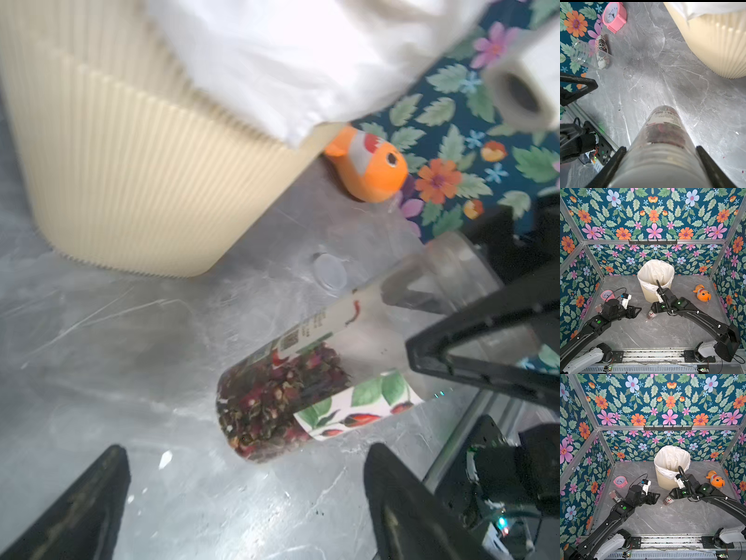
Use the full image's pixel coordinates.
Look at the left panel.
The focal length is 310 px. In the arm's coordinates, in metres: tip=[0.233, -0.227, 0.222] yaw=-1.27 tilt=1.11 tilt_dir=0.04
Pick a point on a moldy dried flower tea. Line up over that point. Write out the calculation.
Moldy dried flower tea: pixel (276, 403)
Spot straight below the gripper: (130, 483)
Offset right in the image ≈ 0.048 m
Offset up in the image ≈ 0.034 m
Image right, in the arm's axes = (cos(yaw), sin(yaw)) = (cos(-1.27), sin(-1.27)) = (0.296, -0.955)
Image up, in the arm's axes = (-sin(yaw), cos(yaw)) = (0.955, 0.296)
Move = offset right × image right + offset up × image up = 0.048 × (0.296, -0.955) + 0.034 × (0.955, 0.296) = (0.047, -0.036) m
New position = tip + move = (0.233, -0.227) + (0.047, -0.036) = (0.280, -0.263) m
Distance to move = √(0.047² + (-0.036)²) = 0.059 m
Lined up to begin with (within 0.02 m)? 0.059 ≥ 0.02, so no
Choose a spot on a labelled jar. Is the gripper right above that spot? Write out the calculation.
Labelled jar: pixel (353, 339)
Spot straight below the gripper: (130, 483)
Offset right in the image ≈ 0.060 m
Offset up in the image ≈ 0.053 m
Image right, in the arm's axes = (cos(yaw), sin(yaw)) = (cos(-1.27), sin(-1.27)) = (0.296, -0.955)
Image up, in the arm's axes = (-sin(yaw), cos(yaw)) = (0.955, 0.296)
Move = offset right × image right + offset up × image up = 0.060 × (0.296, -0.955) + 0.053 × (0.955, 0.296) = (0.068, -0.042) m
New position = tip + move = (0.233, -0.227) + (0.068, -0.042) = (0.301, -0.269) m
Distance to move = √(0.068² + (-0.042)²) = 0.080 m
Lined up (within 0.02 m)? 0.080 ≥ 0.02, so no
